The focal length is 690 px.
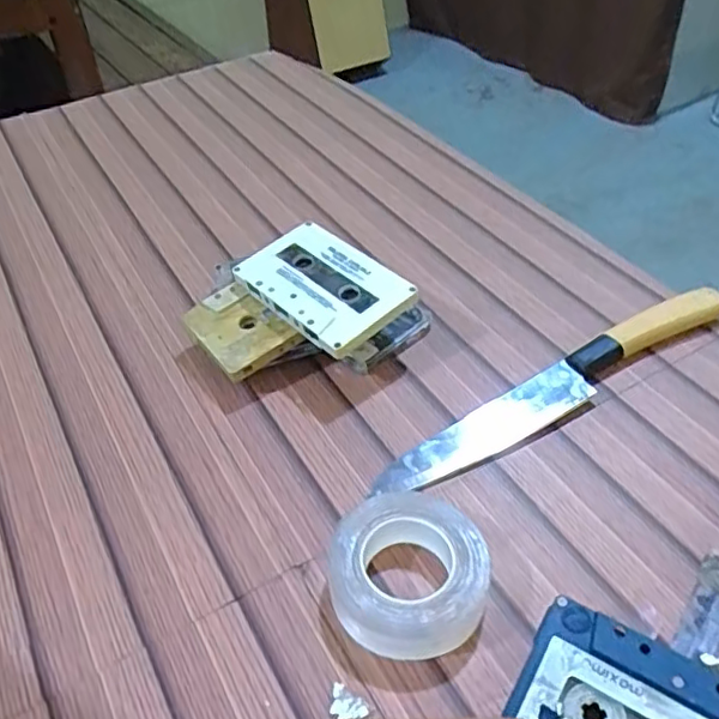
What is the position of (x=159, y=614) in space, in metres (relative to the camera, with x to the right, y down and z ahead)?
(-0.089, 0.114, 0.308)

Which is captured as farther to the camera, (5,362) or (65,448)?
(5,362)

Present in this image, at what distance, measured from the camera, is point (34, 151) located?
0.638m

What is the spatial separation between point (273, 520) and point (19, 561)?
122 millimetres

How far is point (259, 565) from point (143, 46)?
1636 millimetres

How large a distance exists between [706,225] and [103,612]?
192.7cm

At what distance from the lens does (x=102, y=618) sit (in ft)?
1.003

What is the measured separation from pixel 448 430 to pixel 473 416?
1.7 cm

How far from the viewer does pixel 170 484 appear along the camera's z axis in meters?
0.361

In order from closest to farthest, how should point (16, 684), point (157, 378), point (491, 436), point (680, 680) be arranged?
1. point (680, 680)
2. point (16, 684)
3. point (491, 436)
4. point (157, 378)

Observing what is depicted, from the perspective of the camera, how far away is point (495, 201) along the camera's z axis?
0.545 m

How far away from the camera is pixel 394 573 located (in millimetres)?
318

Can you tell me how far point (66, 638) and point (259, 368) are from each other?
16.9cm

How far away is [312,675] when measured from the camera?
0.939 ft

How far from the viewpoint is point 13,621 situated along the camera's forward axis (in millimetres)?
306

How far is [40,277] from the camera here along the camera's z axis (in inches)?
19.58

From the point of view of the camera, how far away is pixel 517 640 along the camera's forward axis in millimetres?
290

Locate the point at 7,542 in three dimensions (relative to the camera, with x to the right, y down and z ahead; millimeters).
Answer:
(-173, 90, 338)

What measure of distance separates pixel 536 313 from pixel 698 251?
1.527 m

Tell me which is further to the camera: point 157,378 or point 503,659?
point 157,378

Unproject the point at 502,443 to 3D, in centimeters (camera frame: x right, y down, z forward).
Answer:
(7.6, 4.5, 36.7)

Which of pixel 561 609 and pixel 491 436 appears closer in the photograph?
pixel 561 609

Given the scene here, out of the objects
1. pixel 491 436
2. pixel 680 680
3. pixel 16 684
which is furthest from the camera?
pixel 491 436
